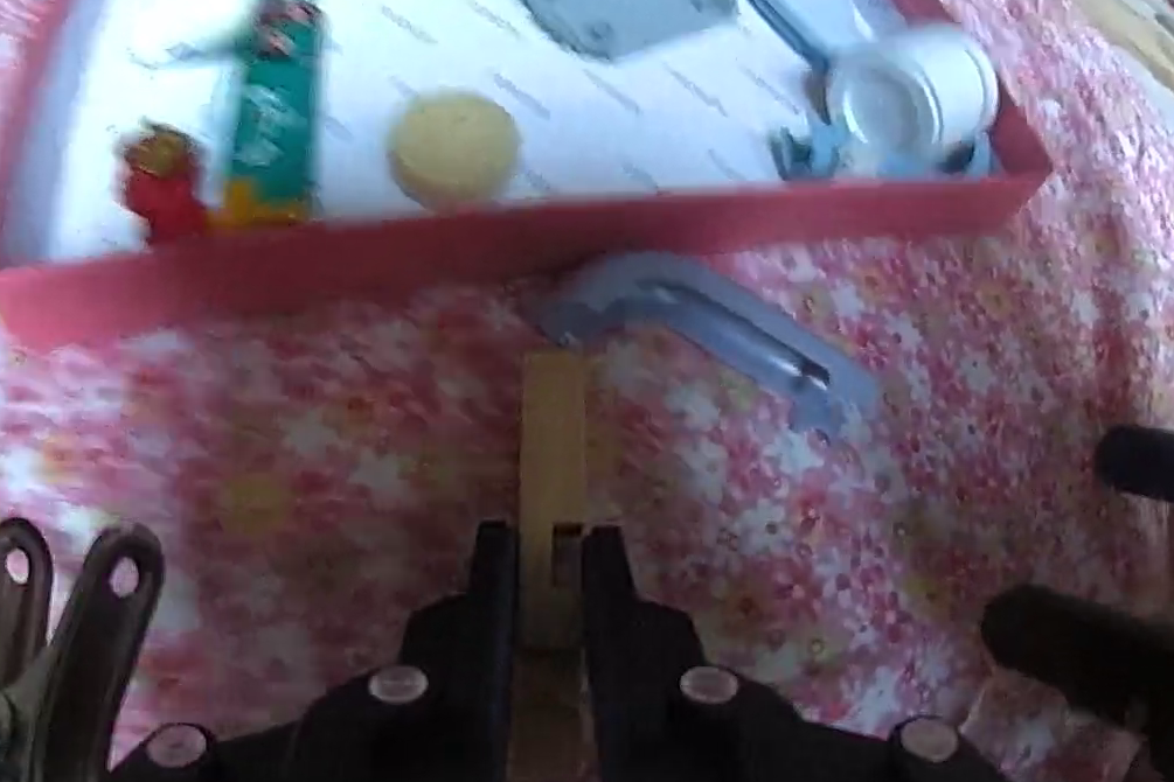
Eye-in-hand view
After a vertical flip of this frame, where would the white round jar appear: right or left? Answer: Right.
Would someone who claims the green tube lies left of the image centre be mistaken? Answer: No.
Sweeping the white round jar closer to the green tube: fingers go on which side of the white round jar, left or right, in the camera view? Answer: Right.
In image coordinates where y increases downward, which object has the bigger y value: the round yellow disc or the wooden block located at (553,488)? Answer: The wooden block.
